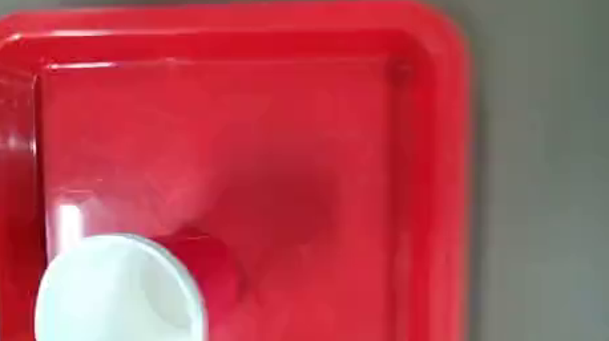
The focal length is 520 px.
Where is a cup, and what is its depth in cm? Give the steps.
Position in the image: (122, 297)
Edge pixels: (35, 323), (208, 323)
Span in the image = 208 − 35 = 173 px
Actual span ≈ 6.9 cm
Distance from the camera = focal length × actual span ÷ span in the image = 520 × 6.9 ÷ 173 = 20.7 cm
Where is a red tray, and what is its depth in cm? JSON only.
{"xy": [289, 130], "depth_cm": 29.2}
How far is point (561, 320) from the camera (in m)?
0.288
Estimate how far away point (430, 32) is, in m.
0.253
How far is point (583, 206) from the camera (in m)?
0.281
